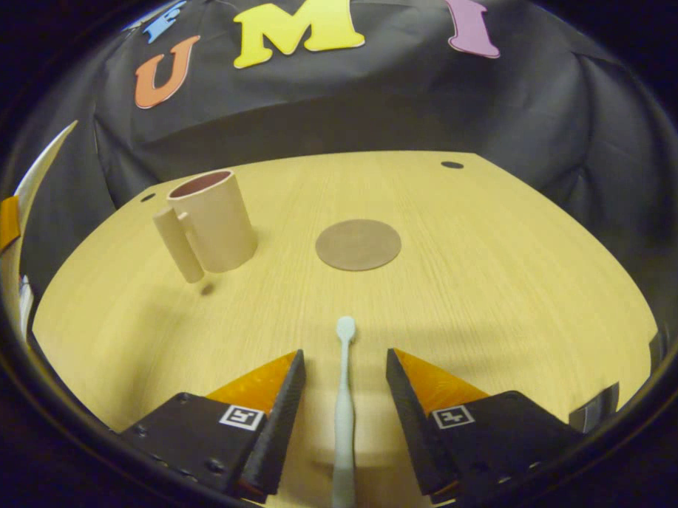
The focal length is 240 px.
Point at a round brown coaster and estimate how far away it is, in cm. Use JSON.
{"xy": [359, 244], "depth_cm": 26.4}
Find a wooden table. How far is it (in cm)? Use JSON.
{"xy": [501, 272], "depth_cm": 20.8}
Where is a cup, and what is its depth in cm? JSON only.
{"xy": [213, 223], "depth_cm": 19.9}
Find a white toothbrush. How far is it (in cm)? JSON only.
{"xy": [344, 397], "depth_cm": 11.6}
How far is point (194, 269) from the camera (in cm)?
17.3
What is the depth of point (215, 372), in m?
0.136
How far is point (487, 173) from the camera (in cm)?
45.3
